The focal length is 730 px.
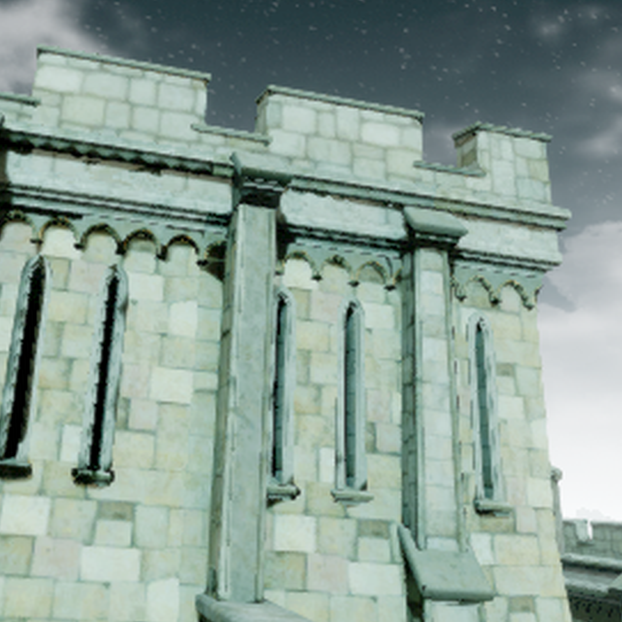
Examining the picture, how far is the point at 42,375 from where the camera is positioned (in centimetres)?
851

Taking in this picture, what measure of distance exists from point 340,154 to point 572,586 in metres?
24.4

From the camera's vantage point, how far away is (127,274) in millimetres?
9148

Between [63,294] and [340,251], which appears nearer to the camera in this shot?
[63,294]

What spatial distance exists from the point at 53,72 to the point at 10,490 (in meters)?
5.29

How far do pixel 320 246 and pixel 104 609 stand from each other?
204 inches

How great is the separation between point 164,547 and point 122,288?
3109 millimetres

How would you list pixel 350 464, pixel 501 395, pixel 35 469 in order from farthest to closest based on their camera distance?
pixel 501 395, pixel 350 464, pixel 35 469

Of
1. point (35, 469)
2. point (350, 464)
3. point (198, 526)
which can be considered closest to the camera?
point (35, 469)

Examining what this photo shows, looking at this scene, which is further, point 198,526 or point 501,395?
point 501,395

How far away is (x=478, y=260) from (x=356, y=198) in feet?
6.55

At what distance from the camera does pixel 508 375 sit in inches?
426

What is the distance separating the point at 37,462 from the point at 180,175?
157 inches

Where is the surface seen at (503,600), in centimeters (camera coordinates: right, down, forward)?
(228, 350, 997)

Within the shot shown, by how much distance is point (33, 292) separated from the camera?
11.7 metres

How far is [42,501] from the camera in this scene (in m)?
8.23

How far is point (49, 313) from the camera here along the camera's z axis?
28.5ft

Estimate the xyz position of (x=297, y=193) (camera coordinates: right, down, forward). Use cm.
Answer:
(-22, -163, 1001)

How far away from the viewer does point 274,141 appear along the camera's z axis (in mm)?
10083

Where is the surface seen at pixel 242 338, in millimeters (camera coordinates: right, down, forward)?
(-866, 305, 8918)

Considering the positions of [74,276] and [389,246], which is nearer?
[74,276]

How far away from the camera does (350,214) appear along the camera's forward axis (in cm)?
1023

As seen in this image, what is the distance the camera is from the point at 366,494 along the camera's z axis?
9.53m
